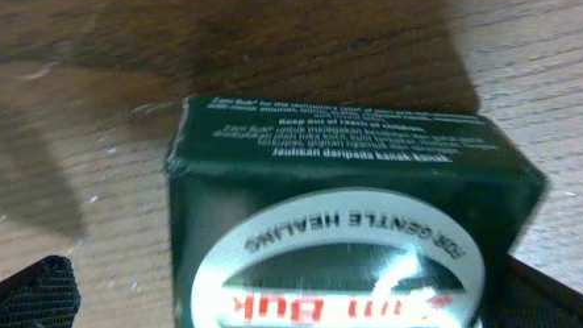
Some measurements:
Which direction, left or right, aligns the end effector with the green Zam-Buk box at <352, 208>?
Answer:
Right, judging by the image.
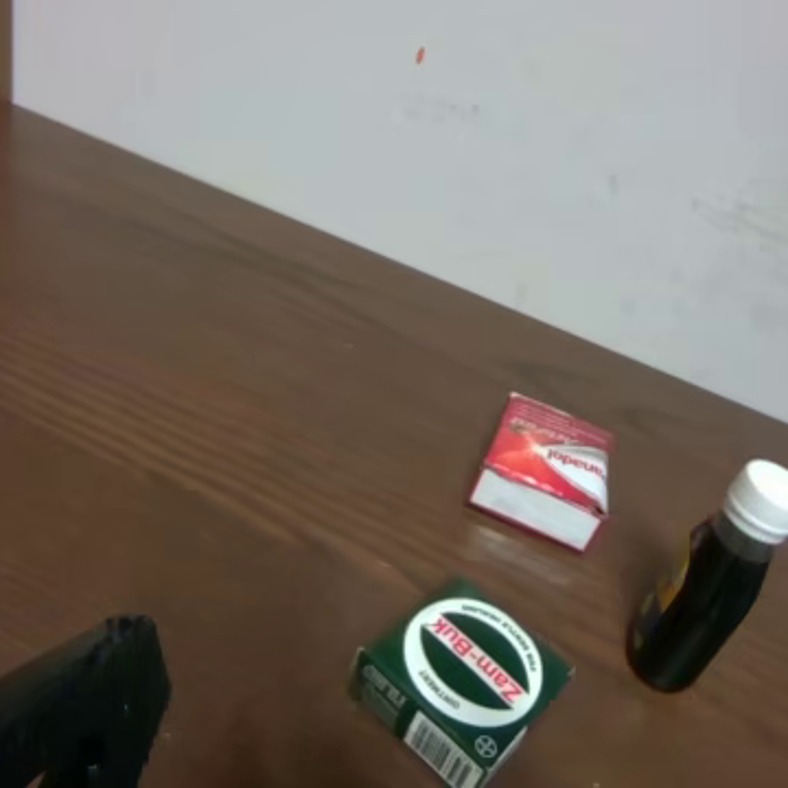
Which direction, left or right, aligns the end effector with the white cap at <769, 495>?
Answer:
Right, judging by the image.
